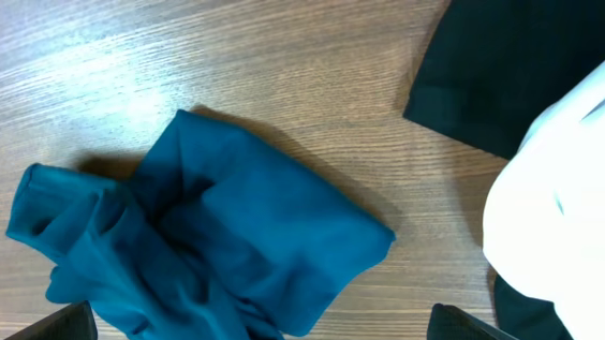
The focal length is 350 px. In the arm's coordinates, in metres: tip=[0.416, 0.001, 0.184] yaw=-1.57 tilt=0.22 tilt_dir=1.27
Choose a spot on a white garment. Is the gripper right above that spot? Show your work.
White garment: at (562, 193)
Where the gripper would land: (321, 150)
Offset right in the image ≈ 0.145 m
Offset up in the image ≈ -0.006 m
Image right, in the arm's axes = (cos(yaw), sin(yaw)) = (cos(-1.57), sin(-1.57)) = (0.001, -1.000)
Image up, in the arm's axes = (-sin(yaw), cos(yaw)) = (1.000, 0.001)
Move = offset right × image right + offset up × image up = 0.145 × (0.001, -1.000) + (-0.006) × (1.000, 0.001) = (-0.006, -0.145) m
Target = tip + move = (0.416, 0.001) + (-0.006, -0.145) = (0.410, -0.144) m
Distance to move = √((-0.006)² + (-0.145)²) = 0.145 m
Lined up (within 0.02 m)? 0.145 ≥ 0.02, so no
